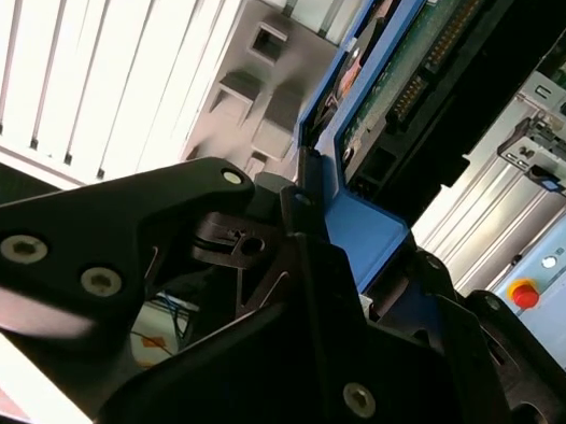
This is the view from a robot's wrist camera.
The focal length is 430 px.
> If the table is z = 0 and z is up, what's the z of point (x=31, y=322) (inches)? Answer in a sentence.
Its height is 16.3 in.
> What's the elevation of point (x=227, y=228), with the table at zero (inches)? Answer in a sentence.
It's 14.6 in up.
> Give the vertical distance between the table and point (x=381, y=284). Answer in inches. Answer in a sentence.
Its height is 13.8 in.
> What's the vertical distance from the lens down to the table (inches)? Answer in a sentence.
It's 18.2 in up.
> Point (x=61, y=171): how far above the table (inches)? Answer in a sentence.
It's 0.0 in up.
